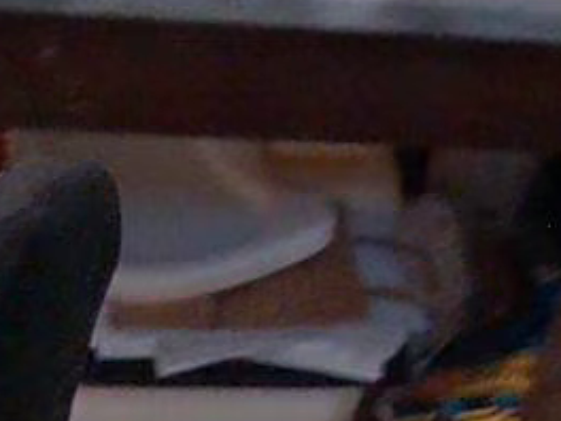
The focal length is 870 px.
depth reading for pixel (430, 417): 91 cm
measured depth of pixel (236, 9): 36 cm
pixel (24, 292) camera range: 8 cm
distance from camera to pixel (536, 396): 62 cm
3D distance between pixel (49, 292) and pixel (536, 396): 59 cm
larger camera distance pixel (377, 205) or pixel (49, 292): pixel (377, 205)
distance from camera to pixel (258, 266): 82 cm
